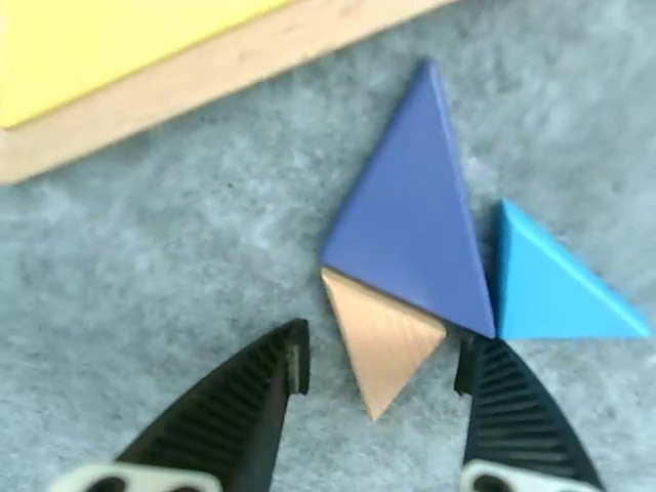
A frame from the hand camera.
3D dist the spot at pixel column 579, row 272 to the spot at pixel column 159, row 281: 0.097 m
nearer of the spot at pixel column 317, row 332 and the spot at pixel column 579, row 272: The spot at pixel column 579, row 272
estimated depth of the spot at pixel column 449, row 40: 0.086 m
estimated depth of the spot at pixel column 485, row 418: 0.088 m
